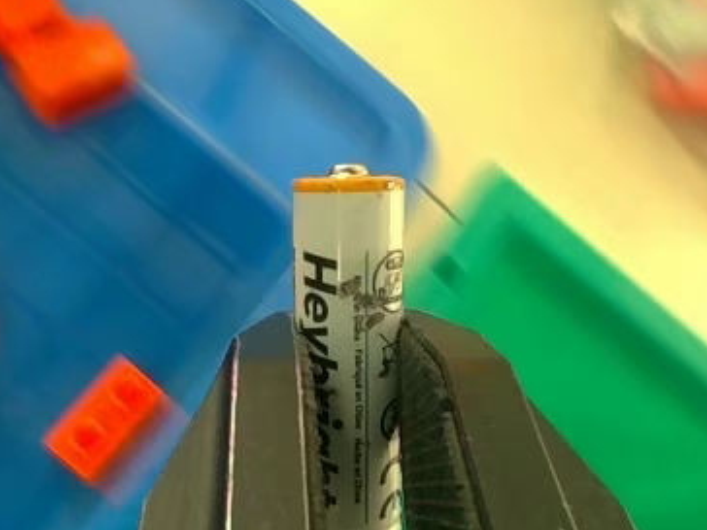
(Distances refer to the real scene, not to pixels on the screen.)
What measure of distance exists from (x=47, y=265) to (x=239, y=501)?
6.43 inches

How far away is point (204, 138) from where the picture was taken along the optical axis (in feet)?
0.771

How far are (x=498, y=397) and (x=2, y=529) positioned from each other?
0.483ft

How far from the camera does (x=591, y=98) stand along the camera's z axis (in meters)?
0.315

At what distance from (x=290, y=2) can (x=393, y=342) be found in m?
0.180

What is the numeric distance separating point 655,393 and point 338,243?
13.2 centimetres

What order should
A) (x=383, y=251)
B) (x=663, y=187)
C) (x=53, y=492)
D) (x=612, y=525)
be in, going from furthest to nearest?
(x=663, y=187) → (x=53, y=492) → (x=383, y=251) → (x=612, y=525)

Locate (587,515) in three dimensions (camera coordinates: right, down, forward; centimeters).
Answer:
(1.9, 2.0, 6.5)

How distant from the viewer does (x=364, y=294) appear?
0.090 m

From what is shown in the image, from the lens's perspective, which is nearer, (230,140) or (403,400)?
(403,400)

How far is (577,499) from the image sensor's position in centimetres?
6.6

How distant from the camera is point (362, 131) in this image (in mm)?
250

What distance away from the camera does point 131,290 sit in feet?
0.696

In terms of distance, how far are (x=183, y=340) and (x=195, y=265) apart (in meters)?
0.024

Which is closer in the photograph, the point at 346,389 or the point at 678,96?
the point at 346,389

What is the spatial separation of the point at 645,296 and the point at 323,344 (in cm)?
12.4

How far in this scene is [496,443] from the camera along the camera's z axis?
6.9 cm

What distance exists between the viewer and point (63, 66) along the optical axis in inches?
8.47

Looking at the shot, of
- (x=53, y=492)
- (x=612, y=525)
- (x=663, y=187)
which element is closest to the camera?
(x=612, y=525)

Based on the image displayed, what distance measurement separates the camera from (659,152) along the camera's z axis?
0.319 m

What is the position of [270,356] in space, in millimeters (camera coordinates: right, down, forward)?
(-9, 10, 80)

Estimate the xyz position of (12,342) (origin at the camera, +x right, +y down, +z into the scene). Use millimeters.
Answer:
(-90, 20, 192)

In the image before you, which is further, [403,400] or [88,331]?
[88,331]
